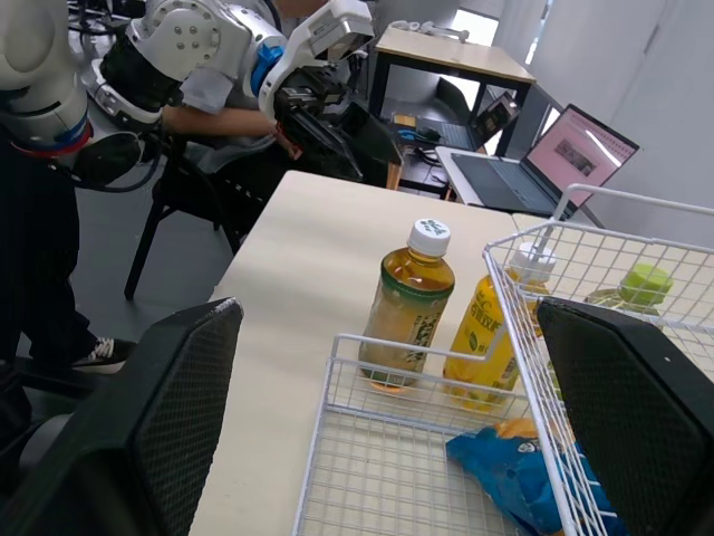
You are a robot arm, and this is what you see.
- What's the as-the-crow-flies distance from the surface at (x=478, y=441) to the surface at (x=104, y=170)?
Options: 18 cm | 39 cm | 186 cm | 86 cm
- 39 cm
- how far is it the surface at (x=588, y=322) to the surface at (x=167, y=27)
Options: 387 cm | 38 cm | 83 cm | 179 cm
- 38 cm
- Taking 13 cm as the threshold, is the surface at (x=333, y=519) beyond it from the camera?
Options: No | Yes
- Yes
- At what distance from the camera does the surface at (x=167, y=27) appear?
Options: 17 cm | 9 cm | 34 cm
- 34 cm
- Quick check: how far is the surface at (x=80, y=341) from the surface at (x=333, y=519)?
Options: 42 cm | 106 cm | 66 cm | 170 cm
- 106 cm
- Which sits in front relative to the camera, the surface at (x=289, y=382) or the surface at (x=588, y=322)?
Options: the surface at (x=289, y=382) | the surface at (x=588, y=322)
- the surface at (x=588, y=322)
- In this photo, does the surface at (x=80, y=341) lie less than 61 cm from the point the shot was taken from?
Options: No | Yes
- No
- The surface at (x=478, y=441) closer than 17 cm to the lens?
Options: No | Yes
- No
